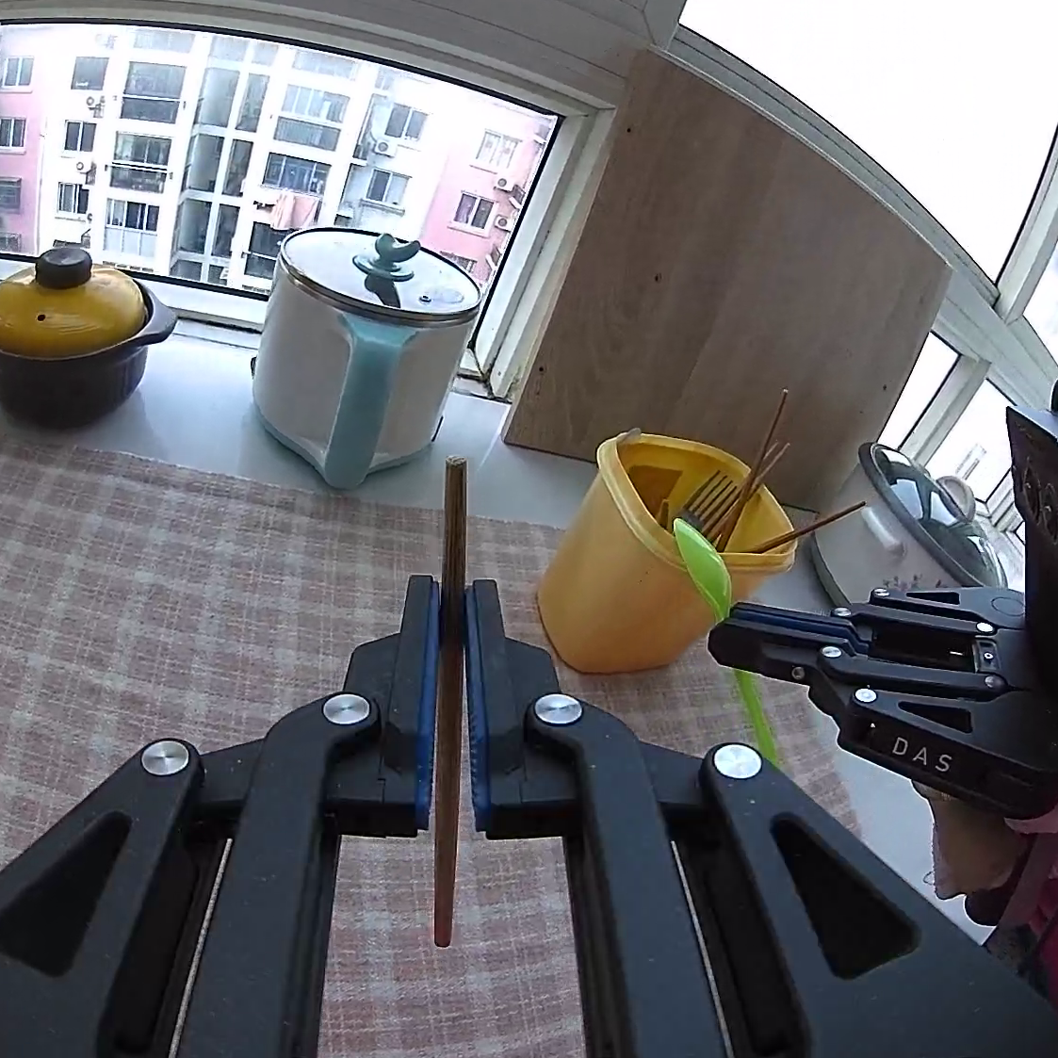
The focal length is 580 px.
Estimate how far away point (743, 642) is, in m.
0.183
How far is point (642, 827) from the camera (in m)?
0.053
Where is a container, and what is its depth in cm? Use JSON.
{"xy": [369, 322], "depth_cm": 38.2}
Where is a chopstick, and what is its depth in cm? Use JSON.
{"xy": [804, 530], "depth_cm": 33.3}
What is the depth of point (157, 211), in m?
0.534
